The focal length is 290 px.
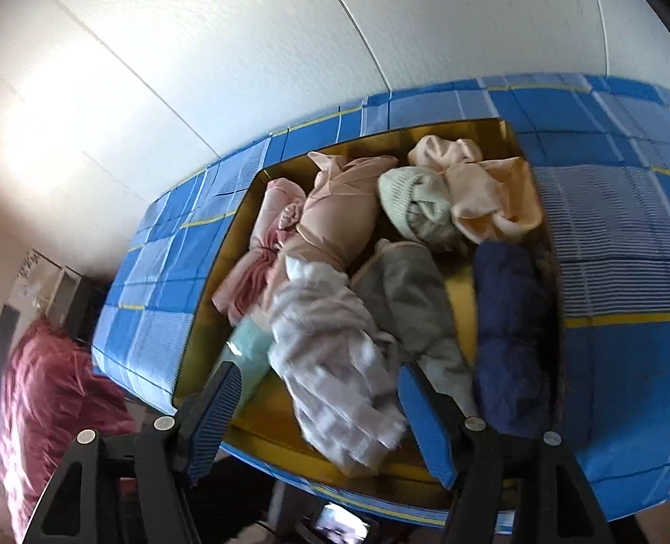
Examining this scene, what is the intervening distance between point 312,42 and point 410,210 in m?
0.299

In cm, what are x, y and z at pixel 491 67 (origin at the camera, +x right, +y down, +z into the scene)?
(21.6, -28.1, 27.6)

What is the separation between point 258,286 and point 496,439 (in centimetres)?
24.9

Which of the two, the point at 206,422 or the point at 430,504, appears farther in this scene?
the point at 430,504

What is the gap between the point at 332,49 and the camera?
0.307m

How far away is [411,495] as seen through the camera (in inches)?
4.48

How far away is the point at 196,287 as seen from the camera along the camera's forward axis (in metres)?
0.375

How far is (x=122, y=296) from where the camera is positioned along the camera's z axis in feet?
1.741

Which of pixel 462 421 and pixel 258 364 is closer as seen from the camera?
pixel 462 421

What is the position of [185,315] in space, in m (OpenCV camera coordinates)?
(-0.207, 0.058, 0.359)

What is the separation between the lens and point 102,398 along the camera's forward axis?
583 millimetres

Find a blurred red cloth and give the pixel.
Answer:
[44, 411]

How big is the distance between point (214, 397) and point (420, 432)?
2.76 inches

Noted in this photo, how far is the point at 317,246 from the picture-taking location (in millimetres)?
228

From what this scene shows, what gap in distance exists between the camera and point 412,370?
0.102 metres

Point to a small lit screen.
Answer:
[342,535]

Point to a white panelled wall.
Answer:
(231, 55)

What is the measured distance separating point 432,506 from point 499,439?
8.0 centimetres

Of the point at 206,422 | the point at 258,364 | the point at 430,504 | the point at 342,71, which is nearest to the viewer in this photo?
the point at 206,422

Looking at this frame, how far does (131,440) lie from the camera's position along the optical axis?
59mm
